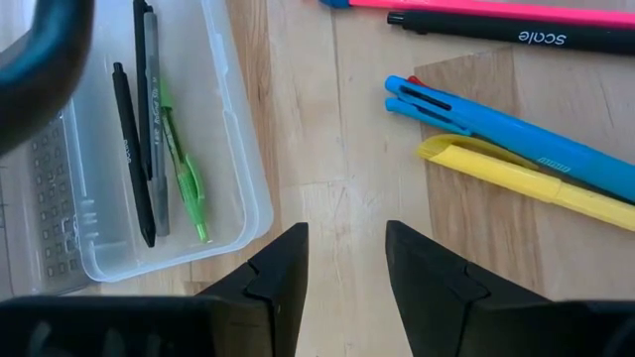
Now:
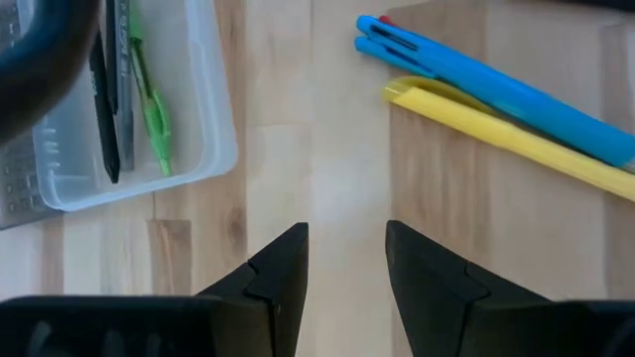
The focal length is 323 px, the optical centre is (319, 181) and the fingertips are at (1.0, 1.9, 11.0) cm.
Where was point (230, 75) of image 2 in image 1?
[260, 138]
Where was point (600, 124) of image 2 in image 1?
out of view
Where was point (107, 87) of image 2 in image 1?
[141, 155]
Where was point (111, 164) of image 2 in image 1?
[147, 228]
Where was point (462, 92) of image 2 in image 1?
[500, 148]
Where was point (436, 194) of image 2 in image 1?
[483, 250]
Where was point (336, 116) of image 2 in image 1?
[371, 175]
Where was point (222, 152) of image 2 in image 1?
[260, 216]
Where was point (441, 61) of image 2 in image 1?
[475, 119]
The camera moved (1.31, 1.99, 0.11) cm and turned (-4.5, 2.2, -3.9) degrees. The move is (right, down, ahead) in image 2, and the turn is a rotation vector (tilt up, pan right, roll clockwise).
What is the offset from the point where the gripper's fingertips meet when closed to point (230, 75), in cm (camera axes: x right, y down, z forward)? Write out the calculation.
Same point in image 1: (260, 138)
Lens distortion: small
Corrected for the turn = (260, 138) rotated by (4.5, -2.2, 3.9) degrees = (250, 107)
Disparity in y = 107 - 75 = 32 px
Pixels from centre = 107 - 181 = -74 px
Depth = (focal length * move down - pixels from centre * move ahead) / disparity = (323 * 1.99 - (-74) * 0.11) / 32 = (642.77 - (-8.14)) / 32 = 650.91 / 32 = 20.3 cm
Right of the camera = (x - centre x) * depth / focal length = (230 - 319) * 20.3 / 323 = -5.6 cm
Down from the camera = (y - centre y) * depth / focal length = (75 - 181) * 20.3 / 323 = -6.7 cm
From the fingertips = (right, down, depth) - fingertips = (-5.6, -6.7, 20.3) - (1.0, 1.9, 11.0) = (-6.6, -8.6, 9.3) cm
Between the fingers? no
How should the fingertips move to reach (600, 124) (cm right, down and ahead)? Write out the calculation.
Same point in image 1: out of view, so can't triangulate
Depth: about 12.9 cm
Right of the camera: about 11.4 cm
Down from the camera: about -2.3 cm
From the fingertips = (right, down, depth) - fingertips = (11.4, -2.3, 12.9) - (1.0, 1.9, 11.0) = (10.4, -4.2, 1.9) cm
Between the fingers? no
